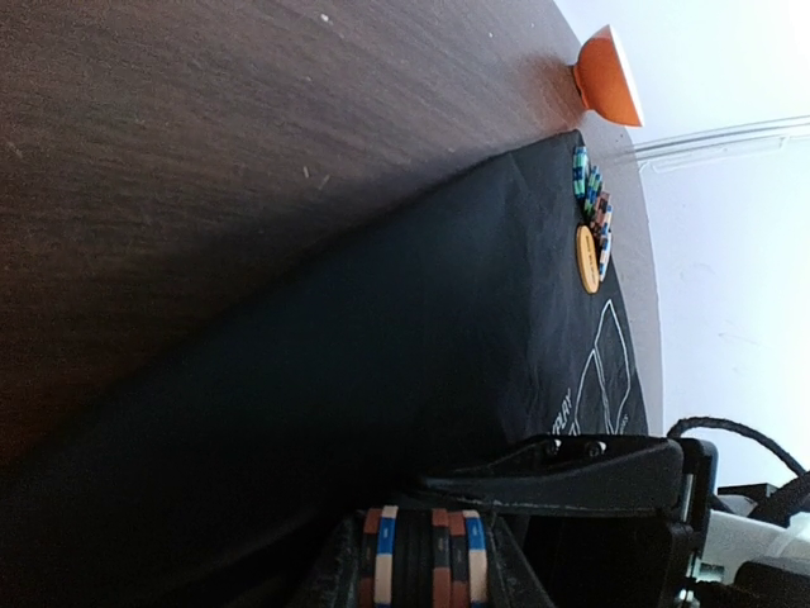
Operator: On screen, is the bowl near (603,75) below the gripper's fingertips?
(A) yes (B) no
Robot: (B)
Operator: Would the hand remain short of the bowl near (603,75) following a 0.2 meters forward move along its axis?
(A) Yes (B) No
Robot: (A)
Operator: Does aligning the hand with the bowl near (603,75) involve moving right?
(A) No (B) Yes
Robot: (B)
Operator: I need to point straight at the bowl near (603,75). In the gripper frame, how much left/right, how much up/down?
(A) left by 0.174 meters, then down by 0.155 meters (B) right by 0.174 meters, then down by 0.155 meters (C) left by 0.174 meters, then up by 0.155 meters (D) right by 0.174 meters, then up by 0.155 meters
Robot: (D)
